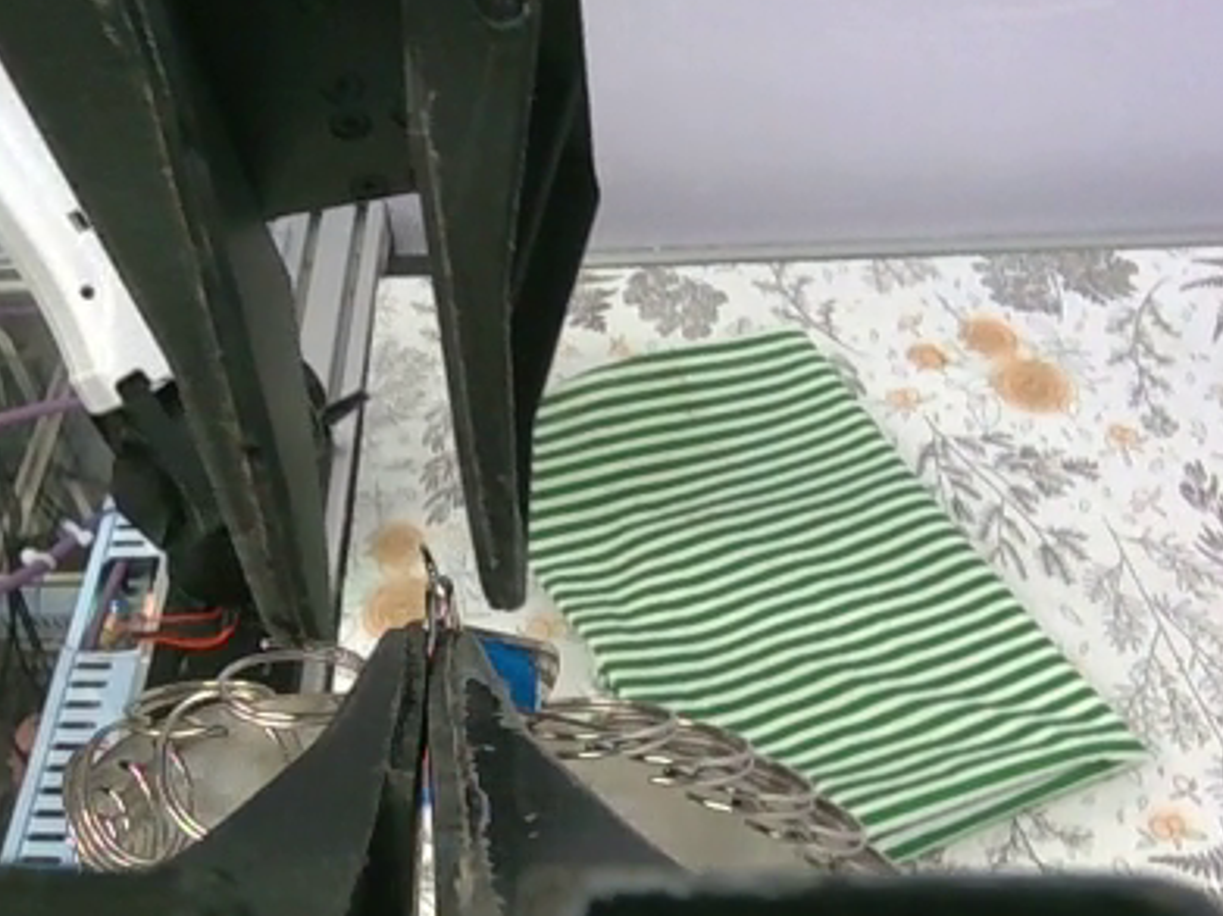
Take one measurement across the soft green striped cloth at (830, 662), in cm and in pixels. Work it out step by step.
Physical span ≈ 27.6 cm
Opposite edges: (596, 374), (967, 830)
Span in the image = sqrt((967 - 596)^2 + (830 - 374)^2) = 588 px
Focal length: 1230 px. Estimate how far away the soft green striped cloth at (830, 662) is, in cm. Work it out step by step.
Distance = focal length * physical span / span in the image = 1230 * 27.6 / 588 = 57.7 cm
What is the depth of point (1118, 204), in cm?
77.0
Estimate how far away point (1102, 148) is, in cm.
74.3
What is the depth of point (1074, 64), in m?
0.70
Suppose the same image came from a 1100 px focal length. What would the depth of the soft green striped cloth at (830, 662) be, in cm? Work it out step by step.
Distance = focal length * physical span / span in the image = 1100 * 27.6 / 588 = 51.6 cm
